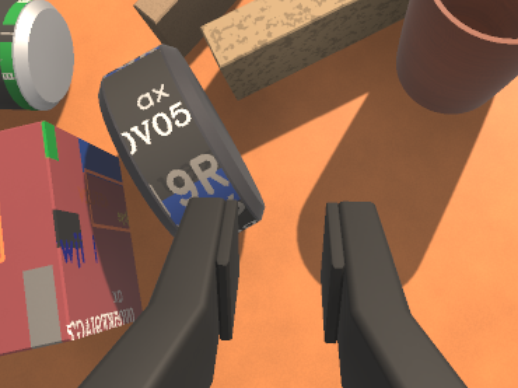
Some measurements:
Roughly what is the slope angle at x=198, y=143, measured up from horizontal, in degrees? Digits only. 17
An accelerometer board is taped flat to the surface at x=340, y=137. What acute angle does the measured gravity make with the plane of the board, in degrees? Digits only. 90
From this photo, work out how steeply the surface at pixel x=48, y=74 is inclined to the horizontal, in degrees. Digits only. 90
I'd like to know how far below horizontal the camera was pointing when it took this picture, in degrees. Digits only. 80
